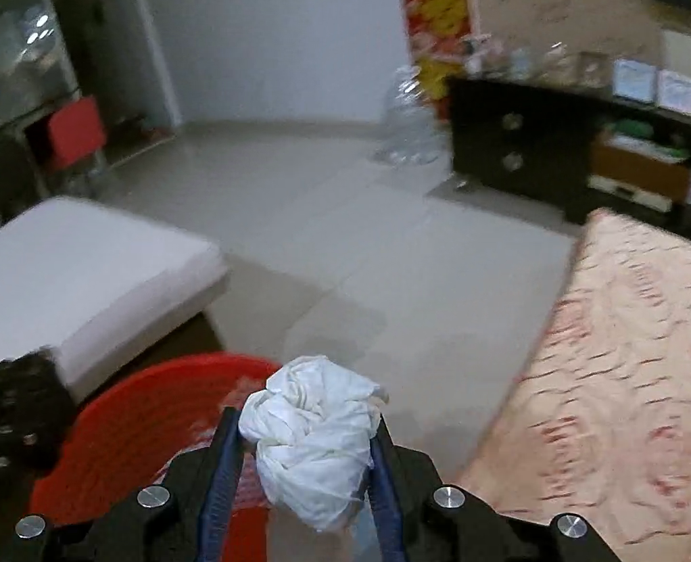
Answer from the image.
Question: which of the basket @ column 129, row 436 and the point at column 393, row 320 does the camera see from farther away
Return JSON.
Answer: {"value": "point at column 393, row 320"}

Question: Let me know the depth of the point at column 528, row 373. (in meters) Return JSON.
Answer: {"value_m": 0.32}

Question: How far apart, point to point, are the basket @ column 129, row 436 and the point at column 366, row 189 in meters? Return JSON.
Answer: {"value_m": 1.47}

